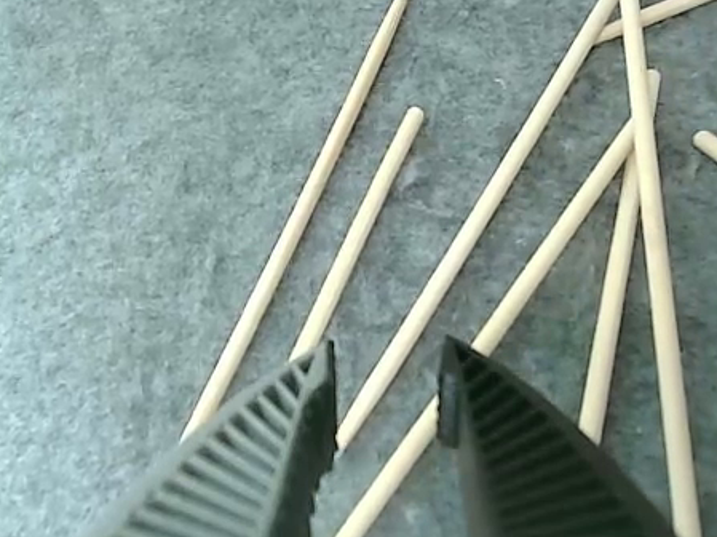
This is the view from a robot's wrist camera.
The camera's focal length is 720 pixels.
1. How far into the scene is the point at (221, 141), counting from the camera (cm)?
24.8 centimeters
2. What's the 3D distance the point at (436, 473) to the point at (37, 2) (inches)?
9.8 inches
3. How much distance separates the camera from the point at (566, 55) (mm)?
230 millimeters
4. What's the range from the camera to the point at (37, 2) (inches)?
11.8 inches
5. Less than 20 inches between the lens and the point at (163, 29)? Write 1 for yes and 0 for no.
1
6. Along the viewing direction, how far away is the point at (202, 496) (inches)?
3.7 inches
